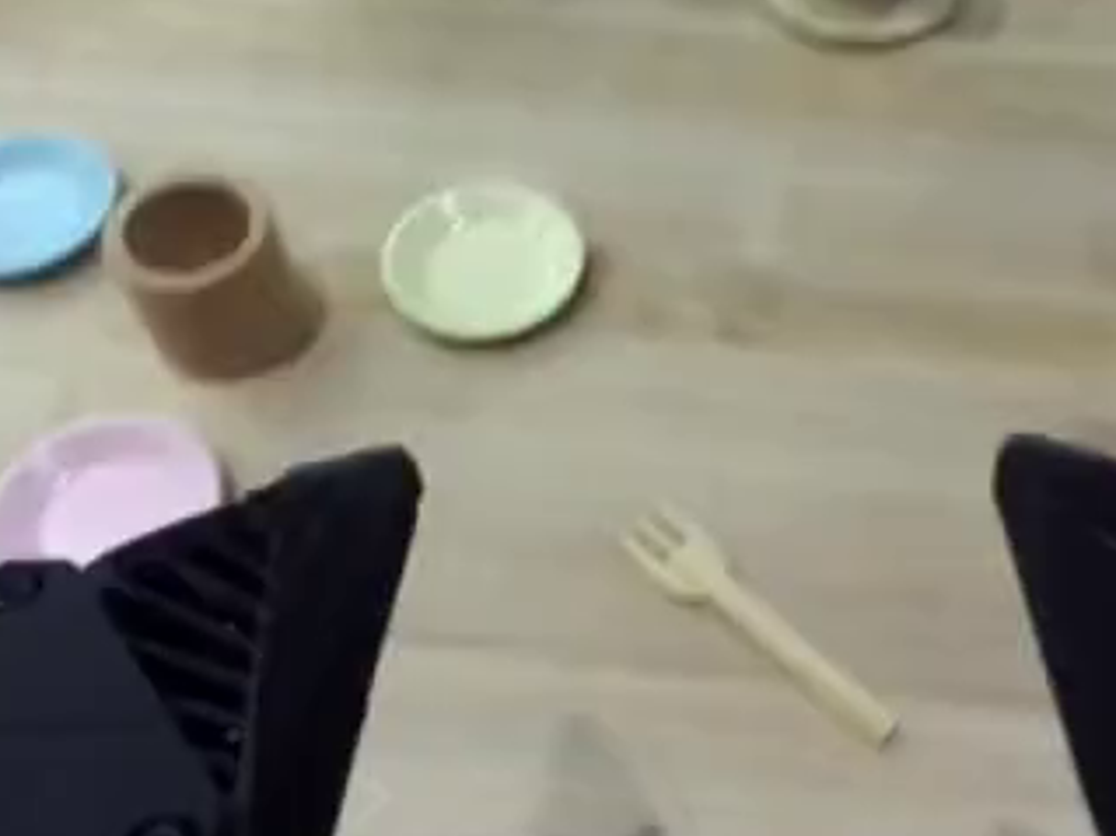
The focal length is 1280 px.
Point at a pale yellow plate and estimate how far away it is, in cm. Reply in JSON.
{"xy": [484, 257], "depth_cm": 51.5}
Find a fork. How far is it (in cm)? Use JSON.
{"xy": [669, 547], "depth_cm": 44.2}
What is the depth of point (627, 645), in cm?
42.6
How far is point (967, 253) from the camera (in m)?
0.53
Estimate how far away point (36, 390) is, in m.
0.48
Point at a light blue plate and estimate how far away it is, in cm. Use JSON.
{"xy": [19, 197], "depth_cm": 52.7}
